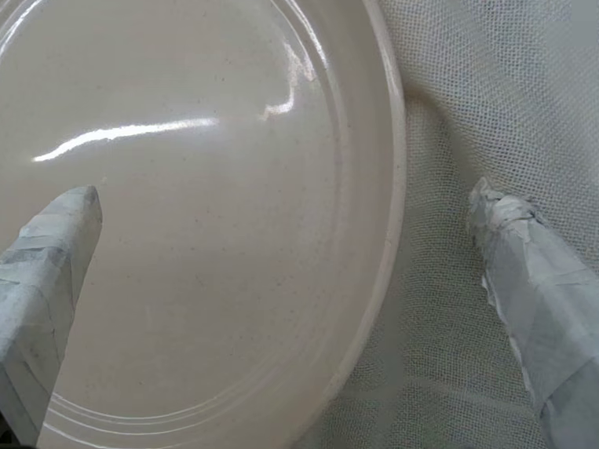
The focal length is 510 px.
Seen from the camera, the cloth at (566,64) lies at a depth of 12.9 centimeters.
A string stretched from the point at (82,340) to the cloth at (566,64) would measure 15.3 centimeters.
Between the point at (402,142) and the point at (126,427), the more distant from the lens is the point at (126,427).
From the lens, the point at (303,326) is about 13.6 centimeters away.
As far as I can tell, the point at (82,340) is 15.2 centimeters from the camera.
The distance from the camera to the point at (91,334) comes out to 15.2 centimeters.
